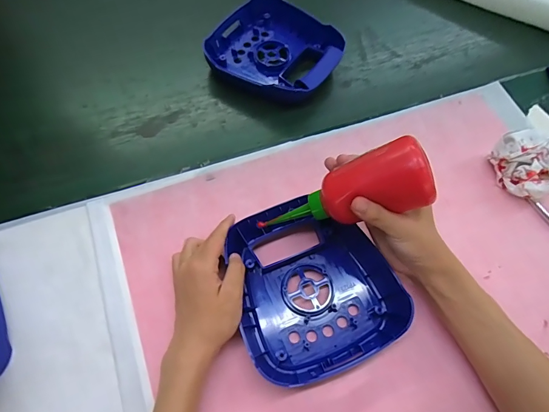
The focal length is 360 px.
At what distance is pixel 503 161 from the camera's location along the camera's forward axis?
460 mm

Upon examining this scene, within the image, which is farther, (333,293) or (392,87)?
(392,87)

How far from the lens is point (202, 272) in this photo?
334 millimetres

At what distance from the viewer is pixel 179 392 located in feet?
0.984

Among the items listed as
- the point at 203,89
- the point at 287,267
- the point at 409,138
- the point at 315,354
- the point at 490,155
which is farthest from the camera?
the point at 203,89

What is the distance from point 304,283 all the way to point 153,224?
0.634 ft

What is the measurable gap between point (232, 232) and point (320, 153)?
0.556 feet

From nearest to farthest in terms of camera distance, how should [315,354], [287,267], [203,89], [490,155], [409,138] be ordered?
1. [409,138]
2. [315,354]
3. [287,267]
4. [490,155]
5. [203,89]

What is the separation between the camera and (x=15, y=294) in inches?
14.95

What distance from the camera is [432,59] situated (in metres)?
0.585

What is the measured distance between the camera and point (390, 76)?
0.561 metres

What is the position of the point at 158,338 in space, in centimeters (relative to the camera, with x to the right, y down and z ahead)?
(-12.4, 14.1, 36.8)

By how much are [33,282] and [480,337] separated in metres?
0.471

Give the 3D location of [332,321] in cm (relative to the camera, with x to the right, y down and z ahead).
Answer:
(6.1, 12.4, 38.1)

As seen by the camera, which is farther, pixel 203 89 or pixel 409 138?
pixel 203 89

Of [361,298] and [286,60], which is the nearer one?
[361,298]

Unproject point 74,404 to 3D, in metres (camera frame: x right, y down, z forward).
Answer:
(-0.199, 0.198, 0.339)

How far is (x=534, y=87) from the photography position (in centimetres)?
55.9

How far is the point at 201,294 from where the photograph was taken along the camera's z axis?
33.0 centimetres

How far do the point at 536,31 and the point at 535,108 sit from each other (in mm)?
175

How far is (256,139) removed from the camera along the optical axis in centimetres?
51.0

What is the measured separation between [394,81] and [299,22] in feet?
0.573

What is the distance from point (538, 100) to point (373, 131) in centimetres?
26.1
